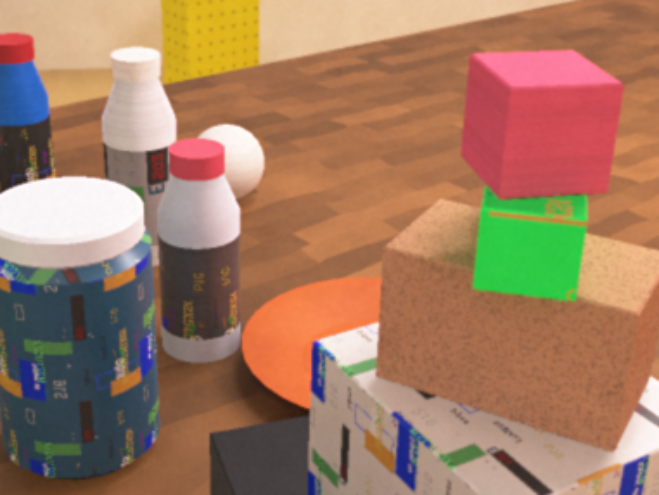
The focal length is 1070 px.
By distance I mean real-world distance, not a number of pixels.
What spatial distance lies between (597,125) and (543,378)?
85mm

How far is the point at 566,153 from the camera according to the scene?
0.32m

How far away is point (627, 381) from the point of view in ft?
1.10

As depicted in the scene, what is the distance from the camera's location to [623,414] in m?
0.35

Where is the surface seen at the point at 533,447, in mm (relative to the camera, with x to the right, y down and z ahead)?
(67, 65, 350)

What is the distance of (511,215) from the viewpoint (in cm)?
32.1

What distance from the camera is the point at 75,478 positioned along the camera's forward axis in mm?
509

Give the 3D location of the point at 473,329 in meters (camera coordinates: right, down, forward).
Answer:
(0.048, 0.027, 0.356)

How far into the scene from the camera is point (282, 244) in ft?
2.45

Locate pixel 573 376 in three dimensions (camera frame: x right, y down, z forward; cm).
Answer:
(7.9, 4.2, 34.4)

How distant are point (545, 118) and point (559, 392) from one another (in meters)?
0.09

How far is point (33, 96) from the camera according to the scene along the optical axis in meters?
0.72

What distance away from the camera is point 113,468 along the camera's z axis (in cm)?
51.1

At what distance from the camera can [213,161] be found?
1.859 ft

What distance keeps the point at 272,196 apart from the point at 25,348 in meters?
0.37
